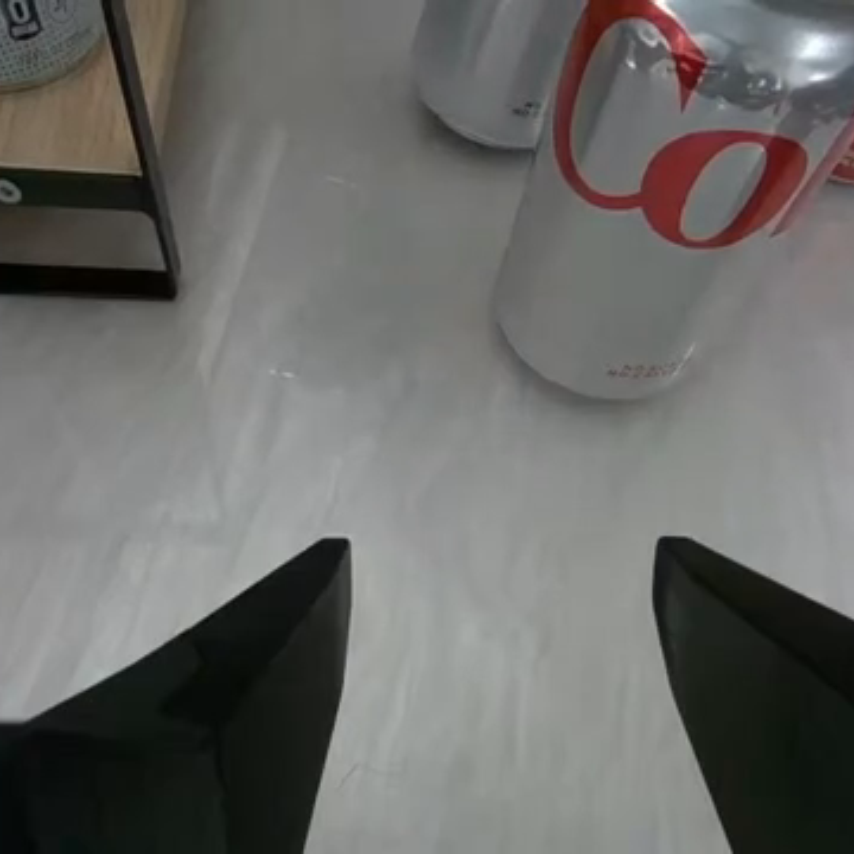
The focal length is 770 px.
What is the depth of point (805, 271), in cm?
27.3
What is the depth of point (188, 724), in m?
0.058
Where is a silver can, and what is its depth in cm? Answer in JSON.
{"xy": [717, 93], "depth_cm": 13.7}
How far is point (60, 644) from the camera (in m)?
0.176
